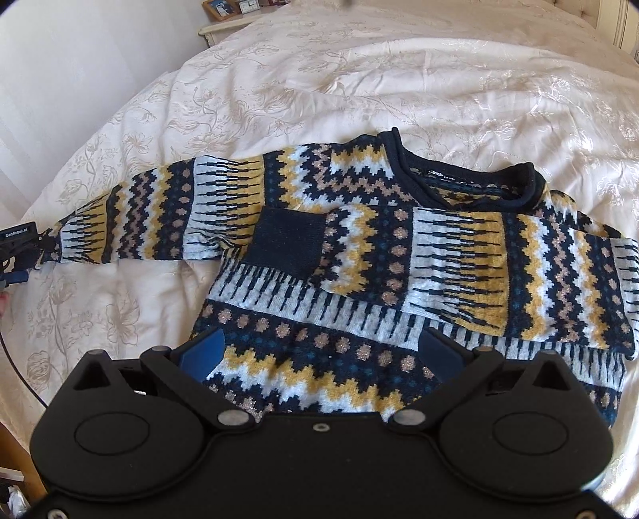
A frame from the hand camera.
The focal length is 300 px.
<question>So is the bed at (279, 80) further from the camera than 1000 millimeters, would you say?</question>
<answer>no</answer>
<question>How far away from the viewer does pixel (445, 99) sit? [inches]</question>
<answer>roughly 13.5 inches</answer>
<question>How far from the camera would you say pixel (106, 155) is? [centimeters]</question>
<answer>roughly 36.7 centimeters</answer>
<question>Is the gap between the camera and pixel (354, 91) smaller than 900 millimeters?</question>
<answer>yes</answer>
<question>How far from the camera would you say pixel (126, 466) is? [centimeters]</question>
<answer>roughly 3.5 centimeters</answer>
